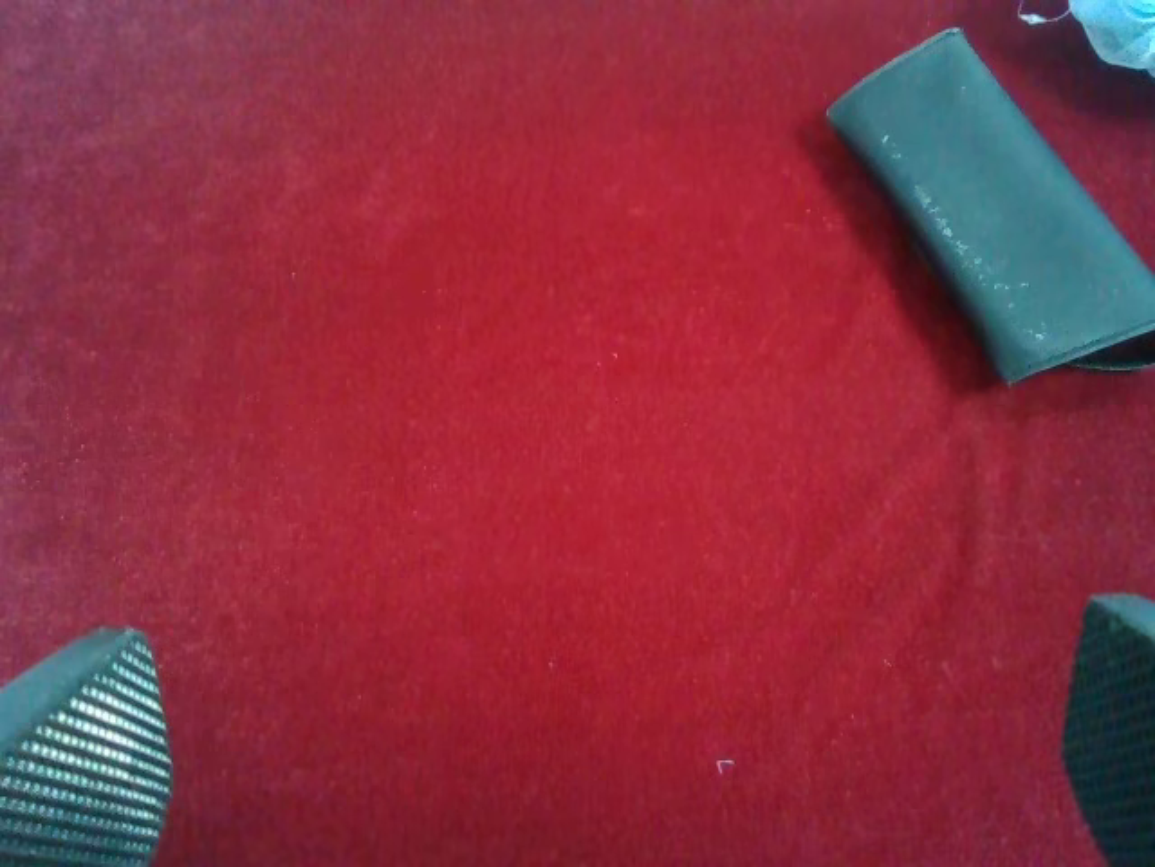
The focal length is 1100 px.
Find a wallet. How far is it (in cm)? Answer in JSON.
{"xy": [1049, 280], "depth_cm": 42.1}
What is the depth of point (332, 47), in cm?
55.0
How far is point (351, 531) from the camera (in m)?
0.40
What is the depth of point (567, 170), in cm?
50.3
